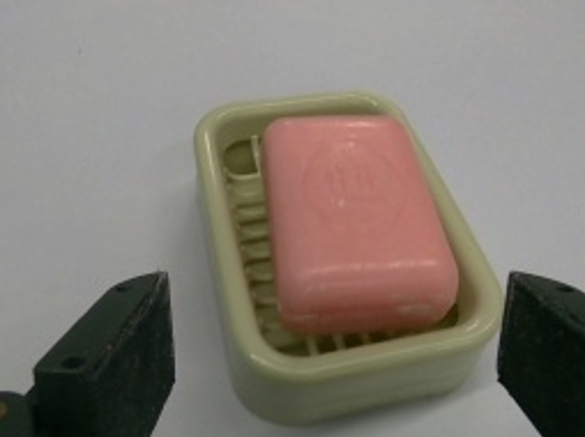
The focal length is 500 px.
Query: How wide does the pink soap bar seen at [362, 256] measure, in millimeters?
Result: 52
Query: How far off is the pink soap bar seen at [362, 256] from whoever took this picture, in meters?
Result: 0.144
